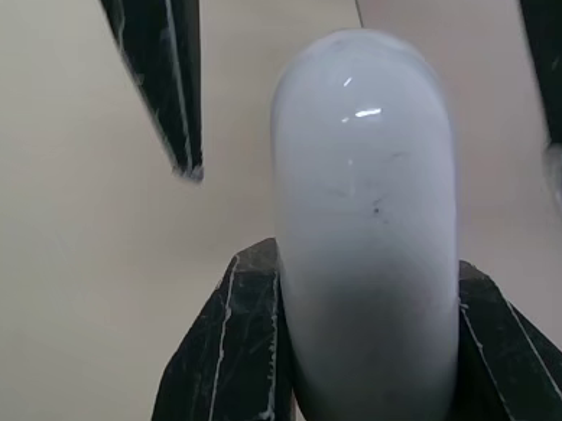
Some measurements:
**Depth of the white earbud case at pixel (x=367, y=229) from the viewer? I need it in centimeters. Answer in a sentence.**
The z-distance from the camera to the white earbud case at pixel (x=367, y=229) is 6.1 cm.

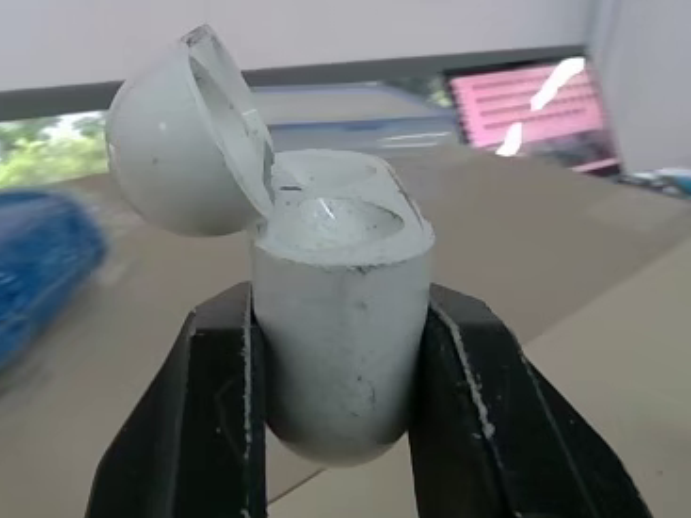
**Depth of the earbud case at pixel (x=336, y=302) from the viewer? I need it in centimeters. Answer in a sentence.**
The z-distance from the camera to the earbud case at pixel (x=336, y=302) is 7.5 cm.

